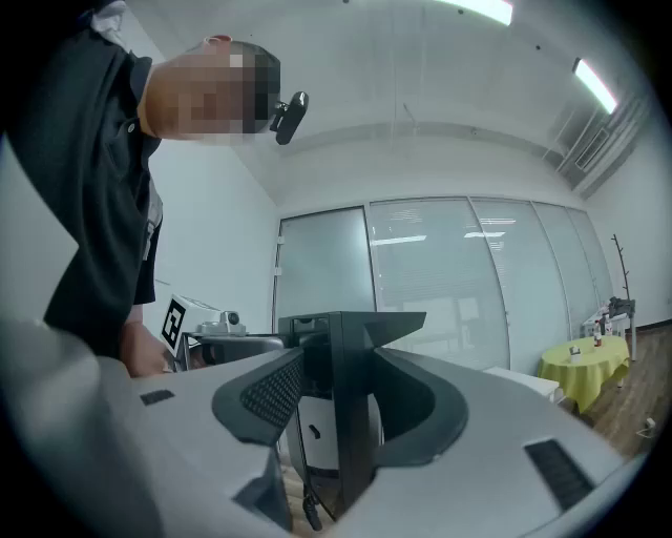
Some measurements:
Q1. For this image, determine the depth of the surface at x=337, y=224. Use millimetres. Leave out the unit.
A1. 1476

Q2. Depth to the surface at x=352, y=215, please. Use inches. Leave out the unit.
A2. 58.0

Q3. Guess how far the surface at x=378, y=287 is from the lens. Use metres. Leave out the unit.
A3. 1.207

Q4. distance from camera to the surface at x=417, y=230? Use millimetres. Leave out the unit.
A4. 1303

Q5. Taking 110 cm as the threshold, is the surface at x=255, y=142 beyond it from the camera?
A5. yes

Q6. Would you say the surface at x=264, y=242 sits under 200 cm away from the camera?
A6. yes

